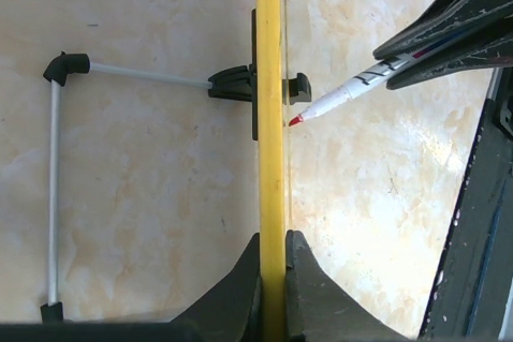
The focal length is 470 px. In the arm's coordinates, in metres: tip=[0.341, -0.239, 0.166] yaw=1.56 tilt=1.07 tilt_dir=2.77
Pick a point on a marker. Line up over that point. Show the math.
Marker: at (381, 71)
Where the gripper would land: (138, 234)
Offset right in the image ≈ 0.086 m
Offset up in the image ≈ 0.084 m
Image right, in the arm's axes = (cos(yaw), sin(yaw)) = (cos(1.56), sin(1.56)) = (0.011, 1.000)
Image up, in the arm's axes = (-sin(yaw), cos(yaw)) = (-1.000, 0.011)
Move = offset right × image right + offset up × image up = 0.086 × (0.011, 1.000) + 0.084 × (-1.000, 0.011) = (-0.083, 0.087) m
New position = tip + move = (0.341, -0.239) + (-0.083, 0.087) = (0.258, -0.152) m
Distance to move = √((-0.083)² + 0.087²) = 0.120 m
Lined up before the move (within 0.02 m)? 0.120 ≥ 0.02, so no
